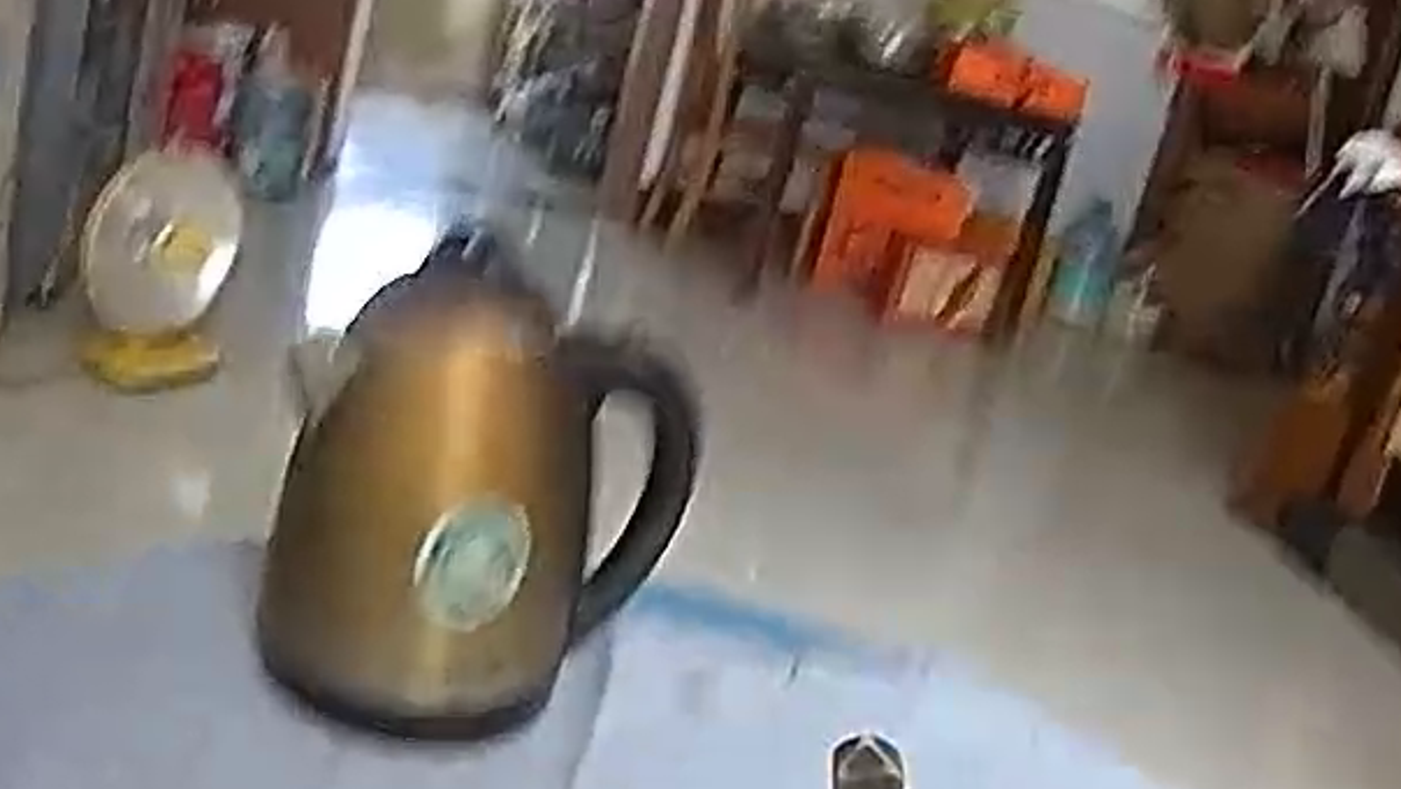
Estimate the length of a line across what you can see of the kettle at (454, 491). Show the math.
Actual span ≈ 20.9 cm
Endpoints: (310, 703), (564, 332)
Apparent span = √((564 − 310)² + (703 − 332)²) = 450 px
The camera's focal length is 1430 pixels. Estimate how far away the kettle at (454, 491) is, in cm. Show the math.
Depth = focal length × actual span / apparent span = 1430 × 20.9 / 450 = 66.4 cm
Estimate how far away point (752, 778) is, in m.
0.709
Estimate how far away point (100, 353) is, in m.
2.346
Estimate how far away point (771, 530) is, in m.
2.569
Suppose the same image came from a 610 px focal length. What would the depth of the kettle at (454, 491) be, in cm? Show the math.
Depth = focal length × actual span / apparent span = 610 × 20.9 / 450 = 28.3 cm
